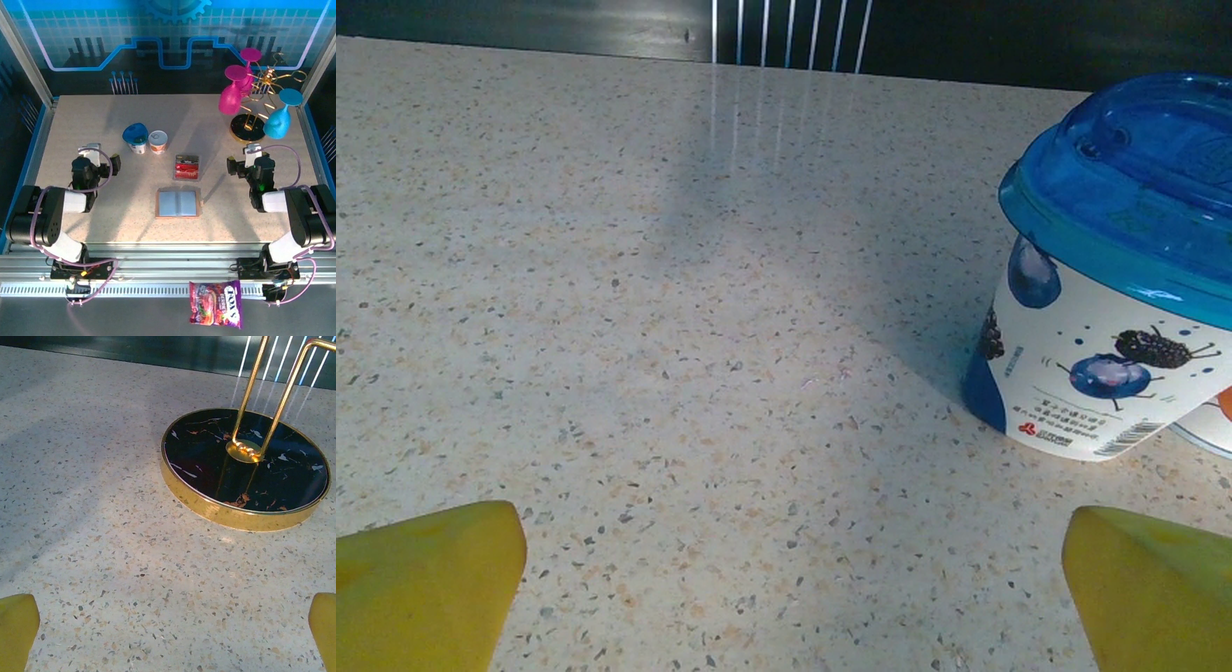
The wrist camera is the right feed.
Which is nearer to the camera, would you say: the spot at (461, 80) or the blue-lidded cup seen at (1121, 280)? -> The blue-lidded cup seen at (1121, 280).
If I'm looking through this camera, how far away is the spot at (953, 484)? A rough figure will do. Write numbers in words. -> One hundred ninety-two millimetres.
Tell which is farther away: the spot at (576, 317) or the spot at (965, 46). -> The spot at (965, 46).
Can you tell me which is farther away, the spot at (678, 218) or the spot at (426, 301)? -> The spot at (678, 218).
